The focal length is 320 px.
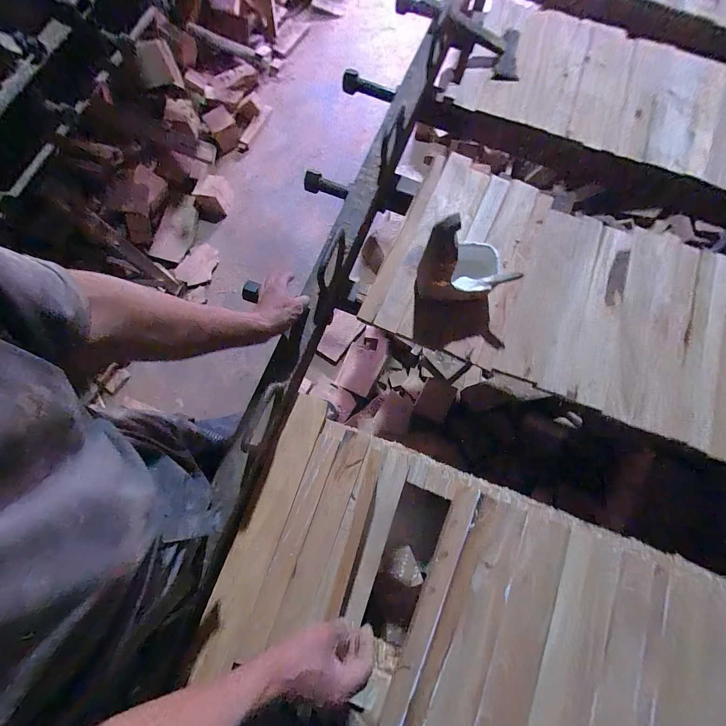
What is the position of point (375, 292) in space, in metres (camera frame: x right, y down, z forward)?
(0.028, -0.157, 0.703)

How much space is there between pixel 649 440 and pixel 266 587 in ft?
3.582

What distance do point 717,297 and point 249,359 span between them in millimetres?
1433

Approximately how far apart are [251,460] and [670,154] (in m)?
1.210

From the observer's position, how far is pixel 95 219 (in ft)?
3.270

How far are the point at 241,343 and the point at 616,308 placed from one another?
2.554ft

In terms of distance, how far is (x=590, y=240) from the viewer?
73.0 cm

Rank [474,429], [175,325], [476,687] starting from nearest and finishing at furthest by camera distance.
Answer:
[175,325], [476,687], [474,429]

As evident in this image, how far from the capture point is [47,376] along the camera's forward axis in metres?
0.259

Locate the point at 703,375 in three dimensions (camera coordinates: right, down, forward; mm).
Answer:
(714, 26, 665)

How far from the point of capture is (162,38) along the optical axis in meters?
1.463

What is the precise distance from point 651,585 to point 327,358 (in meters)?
1.136

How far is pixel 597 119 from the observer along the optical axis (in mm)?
813

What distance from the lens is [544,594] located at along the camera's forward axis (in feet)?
1.903

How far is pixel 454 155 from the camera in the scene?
79.4 cm

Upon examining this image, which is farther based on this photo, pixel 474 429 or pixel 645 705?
pixel 474 429

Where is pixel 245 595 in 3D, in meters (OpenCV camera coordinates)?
(-0.197, 0.391, 0.533)

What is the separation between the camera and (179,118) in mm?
1519

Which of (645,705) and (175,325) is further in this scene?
(645,705)

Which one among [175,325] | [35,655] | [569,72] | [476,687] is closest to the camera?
[35,655]

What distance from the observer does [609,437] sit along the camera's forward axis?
3.286 ft

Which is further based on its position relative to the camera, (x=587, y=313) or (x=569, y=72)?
(x=569, y=72)

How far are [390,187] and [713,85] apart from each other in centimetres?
94.2
